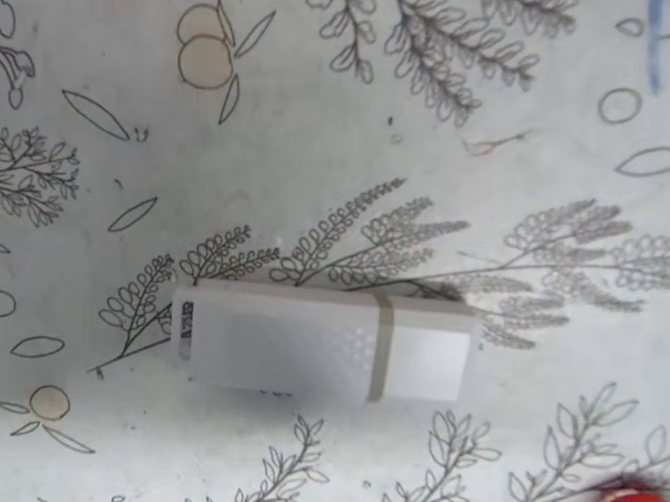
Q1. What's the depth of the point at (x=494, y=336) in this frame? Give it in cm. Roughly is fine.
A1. About 12 cm.

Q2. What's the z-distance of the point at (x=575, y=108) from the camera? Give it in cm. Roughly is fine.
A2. About 11 cm.

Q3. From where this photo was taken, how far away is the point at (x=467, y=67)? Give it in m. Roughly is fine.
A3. About 0.10 m.

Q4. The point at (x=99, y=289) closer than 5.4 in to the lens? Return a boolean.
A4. True

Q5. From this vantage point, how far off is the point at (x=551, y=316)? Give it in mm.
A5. About 121 mm.

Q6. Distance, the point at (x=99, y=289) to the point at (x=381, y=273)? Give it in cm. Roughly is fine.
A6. About 5 cm.

